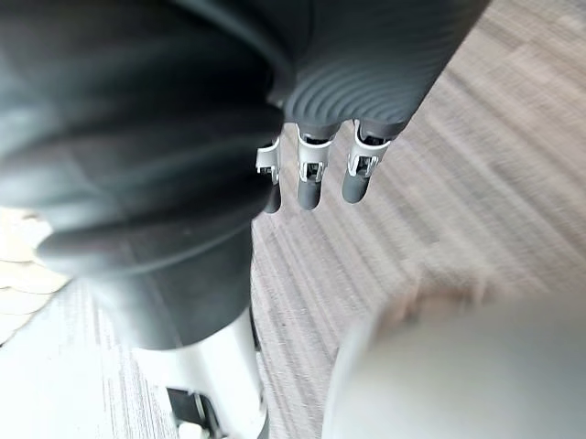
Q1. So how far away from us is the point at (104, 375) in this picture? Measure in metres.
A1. 0.937 metres

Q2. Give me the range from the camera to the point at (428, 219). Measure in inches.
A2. 21.3 inches

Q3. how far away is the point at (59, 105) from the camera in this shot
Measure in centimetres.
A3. 4.1 centimetres

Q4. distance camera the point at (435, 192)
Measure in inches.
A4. 21.6 inches

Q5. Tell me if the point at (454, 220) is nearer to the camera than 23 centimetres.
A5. no

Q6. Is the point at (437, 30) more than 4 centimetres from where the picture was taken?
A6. yes

